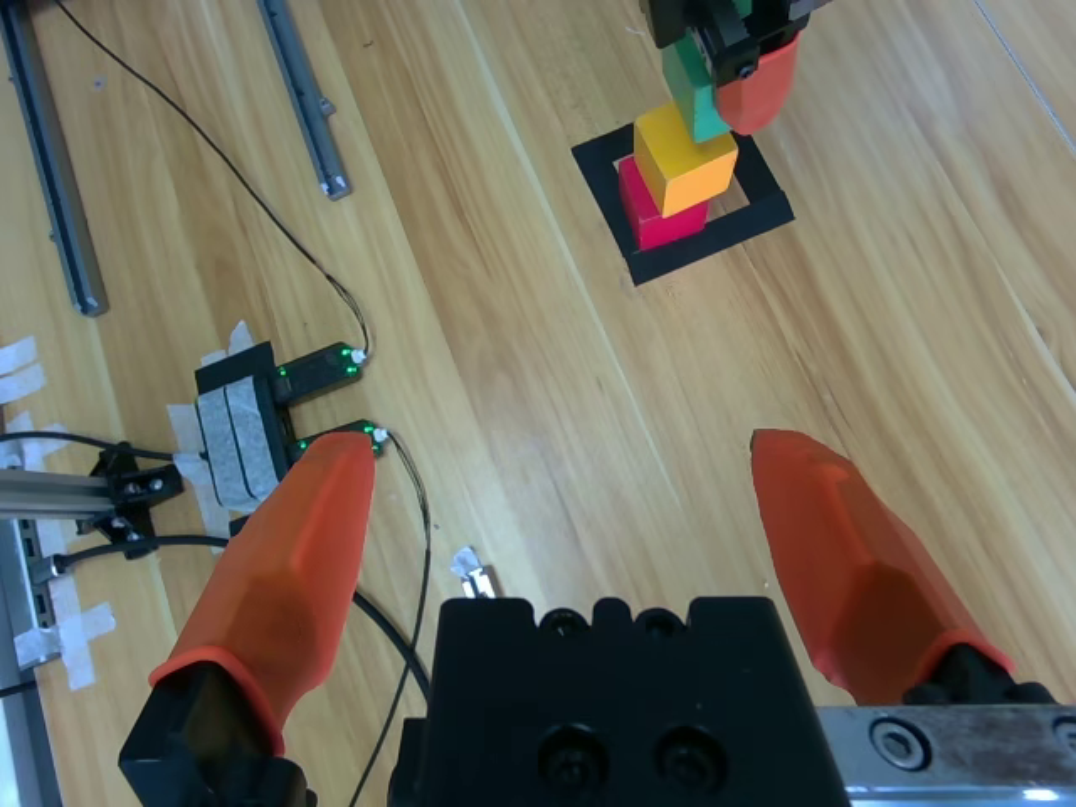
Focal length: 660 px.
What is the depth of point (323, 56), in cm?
45.9
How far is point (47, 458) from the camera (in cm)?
44.0
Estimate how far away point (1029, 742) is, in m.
0.072
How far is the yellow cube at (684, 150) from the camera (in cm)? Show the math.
Actual size ≈ 5.2 cm
Edges: (664, 106), (707, 199)
Size in the image = √((707 − 664)² + (199 − 106)²) = 102 px
Depth = focal length × actual size / size in the image = 660 × 5.2 / 102 = 33.6 cm
